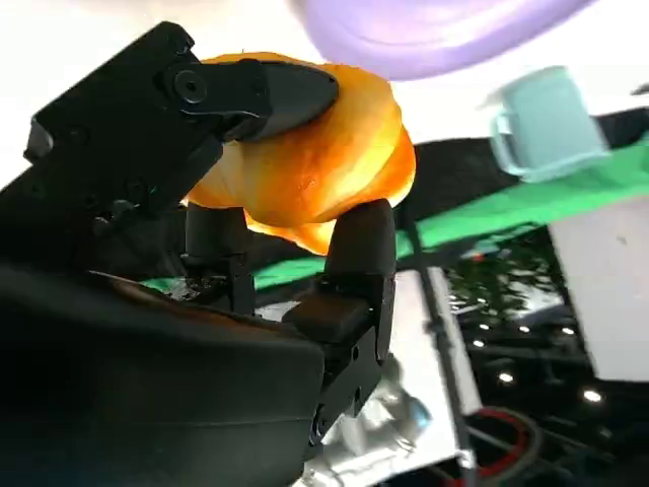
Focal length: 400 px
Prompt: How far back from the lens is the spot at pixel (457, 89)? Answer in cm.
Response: 38.0 cm.

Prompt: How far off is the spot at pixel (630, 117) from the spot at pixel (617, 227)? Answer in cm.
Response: 163.4 cm.

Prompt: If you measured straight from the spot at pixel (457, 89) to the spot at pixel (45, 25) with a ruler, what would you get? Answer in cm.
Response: 32.8 cm.

